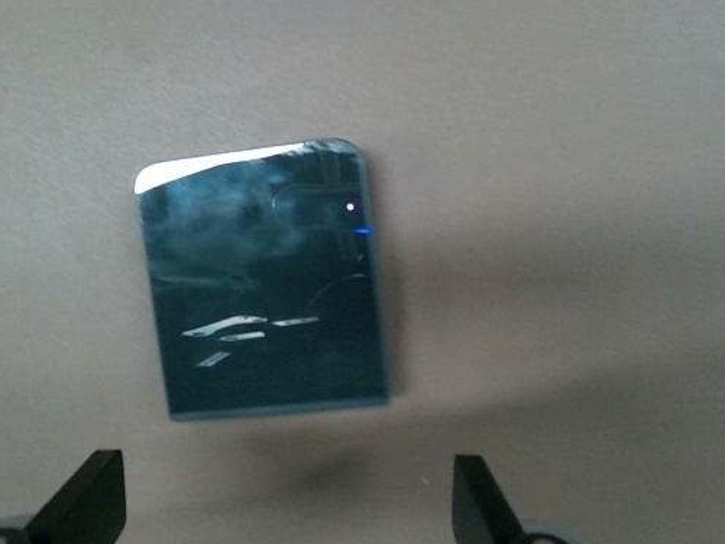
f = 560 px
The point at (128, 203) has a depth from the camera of 19.2 cm.
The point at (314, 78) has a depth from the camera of 18.6 cm.
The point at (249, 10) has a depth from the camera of 18.4 cm.
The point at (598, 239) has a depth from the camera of 18.7 cm.
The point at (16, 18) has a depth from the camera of 18.7 cm.
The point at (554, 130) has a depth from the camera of 18.4 cm.
